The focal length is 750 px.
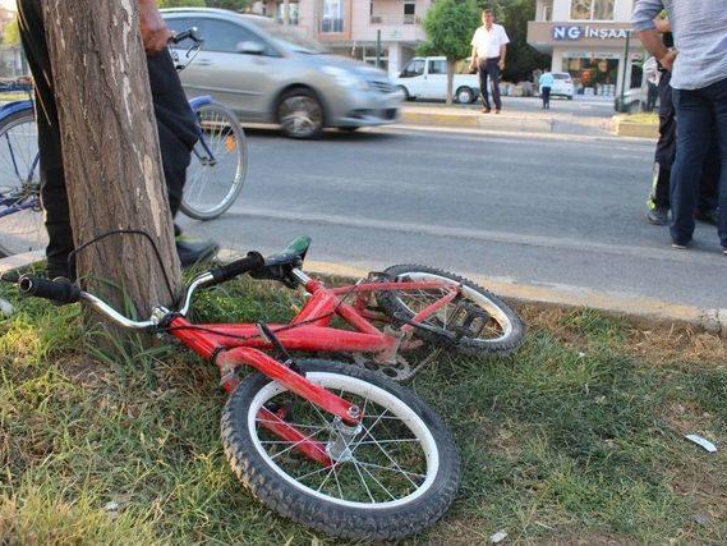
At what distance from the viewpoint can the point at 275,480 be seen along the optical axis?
188 cm

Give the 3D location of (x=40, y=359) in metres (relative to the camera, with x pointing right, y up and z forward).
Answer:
(-1.06, -0.28, 2.42)

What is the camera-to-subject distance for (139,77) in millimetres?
2356

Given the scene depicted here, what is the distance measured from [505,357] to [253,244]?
6.95ft

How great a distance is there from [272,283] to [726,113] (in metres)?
2.69

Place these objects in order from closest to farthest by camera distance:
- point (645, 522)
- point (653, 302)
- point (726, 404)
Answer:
1. point (645, 522)
2. point (726, 404)
3. point (653, 302)

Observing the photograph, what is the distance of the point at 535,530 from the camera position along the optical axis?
2.01 meters

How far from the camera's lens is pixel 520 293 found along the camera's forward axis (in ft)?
11.0

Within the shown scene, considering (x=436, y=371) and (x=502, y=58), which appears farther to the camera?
(x=502, y=58)

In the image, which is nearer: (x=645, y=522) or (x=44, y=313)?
(x=645, y=522)

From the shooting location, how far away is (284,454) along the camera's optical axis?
2157 millimetres

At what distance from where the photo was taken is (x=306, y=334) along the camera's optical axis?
2381 millimetres

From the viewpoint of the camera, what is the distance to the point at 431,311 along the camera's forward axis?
277 cm

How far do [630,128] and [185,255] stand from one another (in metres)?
11.1

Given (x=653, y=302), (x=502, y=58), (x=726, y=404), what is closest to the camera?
(x=726, y=404)

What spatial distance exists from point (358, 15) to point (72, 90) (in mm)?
47617

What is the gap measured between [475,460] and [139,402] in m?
1.05

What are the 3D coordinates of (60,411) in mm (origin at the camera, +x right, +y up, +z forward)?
(-911, -415, 2233)

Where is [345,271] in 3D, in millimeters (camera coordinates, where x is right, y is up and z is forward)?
(-85, 6, 3546)

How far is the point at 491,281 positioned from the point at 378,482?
163 cm

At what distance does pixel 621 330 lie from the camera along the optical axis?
3.11m

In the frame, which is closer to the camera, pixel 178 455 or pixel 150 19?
pixel 178 455

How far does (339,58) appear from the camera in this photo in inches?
400
